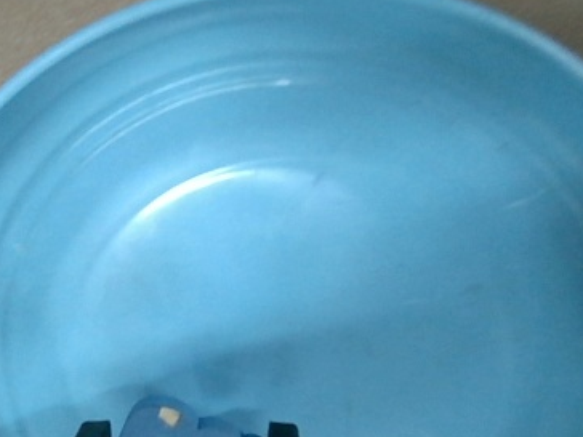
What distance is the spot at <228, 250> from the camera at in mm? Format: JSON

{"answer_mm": 158}

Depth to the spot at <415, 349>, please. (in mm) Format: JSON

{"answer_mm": 164}

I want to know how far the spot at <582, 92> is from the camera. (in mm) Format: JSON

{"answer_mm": 129}

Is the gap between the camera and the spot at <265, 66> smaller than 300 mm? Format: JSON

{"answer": true}

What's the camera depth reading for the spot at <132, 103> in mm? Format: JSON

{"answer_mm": 144}

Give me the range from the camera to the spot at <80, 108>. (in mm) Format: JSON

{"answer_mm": 141}

